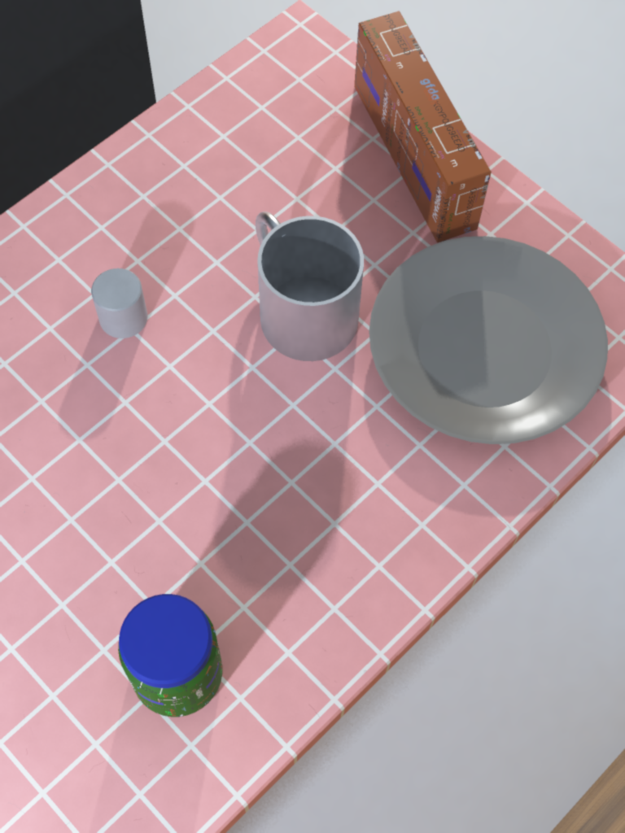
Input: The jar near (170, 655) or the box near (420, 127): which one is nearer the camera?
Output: jar
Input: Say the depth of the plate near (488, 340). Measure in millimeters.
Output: 1021
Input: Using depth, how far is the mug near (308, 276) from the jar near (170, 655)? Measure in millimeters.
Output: 382
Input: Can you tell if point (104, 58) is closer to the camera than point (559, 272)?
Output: no
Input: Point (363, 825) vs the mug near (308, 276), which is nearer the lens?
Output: mug near (308, 276)
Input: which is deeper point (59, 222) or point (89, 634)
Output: point (59, 222)
